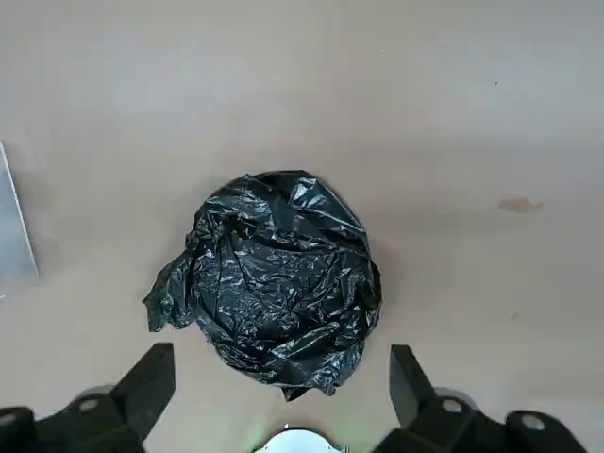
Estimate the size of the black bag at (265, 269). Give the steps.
Real size: about 32.8 cm
Opposite edges: (191, 232), (374, 325)
Size in pixels = sqrt((374 - 191)^2 + (325 - 232)^2) = 205 px
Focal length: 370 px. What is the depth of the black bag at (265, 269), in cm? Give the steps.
Depth = focal length * real size / size in pixels = 370 * 32.8 / 205 = 59.2 cm
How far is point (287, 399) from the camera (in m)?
0.641
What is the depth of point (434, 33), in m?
0.512
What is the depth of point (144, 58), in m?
0.524
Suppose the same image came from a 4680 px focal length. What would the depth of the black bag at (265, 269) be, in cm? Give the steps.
Depth = focal length * real size / size in pixels = 4680 * 32.8 / 205 = 748.8 cm
